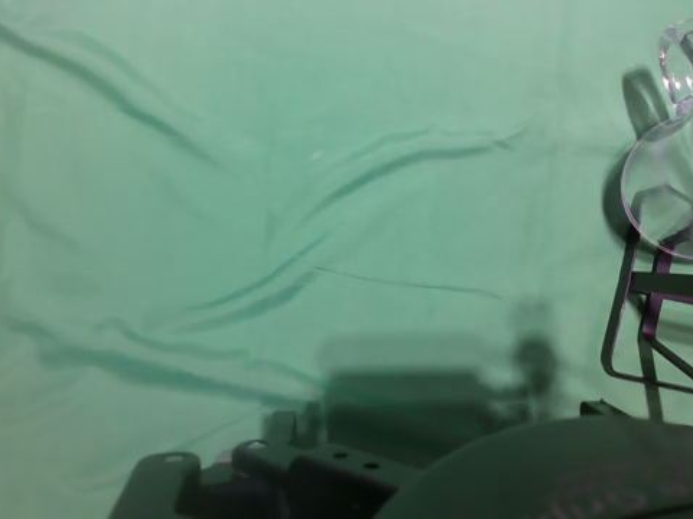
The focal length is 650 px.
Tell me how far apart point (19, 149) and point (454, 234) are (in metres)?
0.285

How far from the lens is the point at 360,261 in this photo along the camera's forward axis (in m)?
0.422

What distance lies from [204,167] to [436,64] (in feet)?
0.537

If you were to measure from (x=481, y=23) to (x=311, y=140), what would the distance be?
0.131 m

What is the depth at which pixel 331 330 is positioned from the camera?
422 millimetres

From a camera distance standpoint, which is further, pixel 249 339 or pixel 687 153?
pixel 249 339

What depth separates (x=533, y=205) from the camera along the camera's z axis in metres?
0.425

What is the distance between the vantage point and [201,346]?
420mm

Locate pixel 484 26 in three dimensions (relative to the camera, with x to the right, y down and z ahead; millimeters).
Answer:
(88, -149, 422)

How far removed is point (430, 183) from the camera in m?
0.423

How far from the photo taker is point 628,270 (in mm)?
425

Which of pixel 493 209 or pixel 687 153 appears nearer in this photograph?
pixel 687 153

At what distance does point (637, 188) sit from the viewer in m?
0.413

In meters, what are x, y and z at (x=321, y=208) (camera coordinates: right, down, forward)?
(-0.016, -0.033, 0.421)

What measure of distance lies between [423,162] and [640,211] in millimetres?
136

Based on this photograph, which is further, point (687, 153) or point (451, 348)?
point (451, 348)

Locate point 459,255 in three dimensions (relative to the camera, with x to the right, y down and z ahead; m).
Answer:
(0.073, -0.002, 0.424)

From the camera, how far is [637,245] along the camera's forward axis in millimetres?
420

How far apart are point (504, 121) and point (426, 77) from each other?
2.27 inches

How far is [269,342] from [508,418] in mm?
162

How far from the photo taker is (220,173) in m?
0.419
